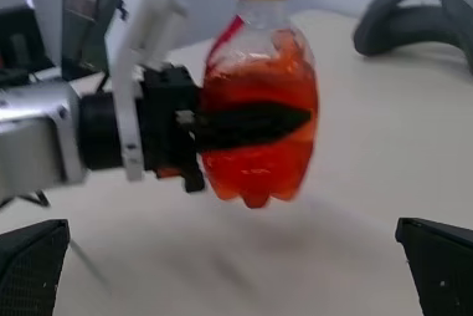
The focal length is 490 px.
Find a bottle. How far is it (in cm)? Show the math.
Pixel: (261, 57)
Edge pixels: (204, 83), (315, 83)
Span in the image = 315 - 204 = 111 px
True span ≈ 6.5 cm
Distance = focal length × true span / span in the image = 490 × 6.5 / 111 = 28.7 cm
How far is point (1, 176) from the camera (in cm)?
27.7
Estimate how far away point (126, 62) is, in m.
0.27
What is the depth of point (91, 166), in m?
0.30
